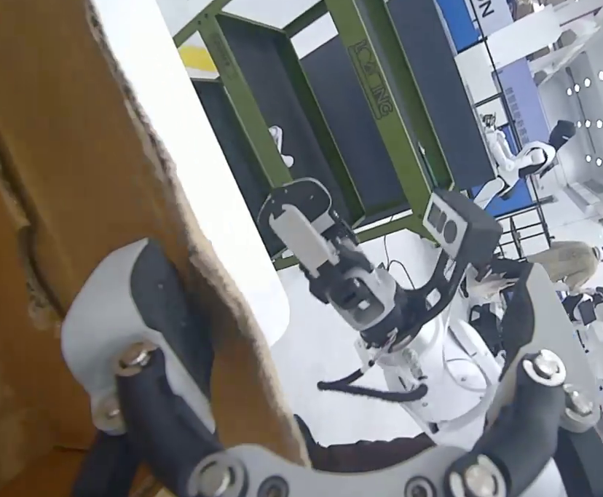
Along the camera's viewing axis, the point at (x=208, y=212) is 0.483 metres out.
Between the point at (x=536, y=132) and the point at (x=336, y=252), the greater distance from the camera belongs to the point at (x=536, y=132).
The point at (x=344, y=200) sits 1.202 metres from the camera.
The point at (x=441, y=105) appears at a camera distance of 1.129 metres.
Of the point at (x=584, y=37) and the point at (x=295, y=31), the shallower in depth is the point at (x=295, y=31).
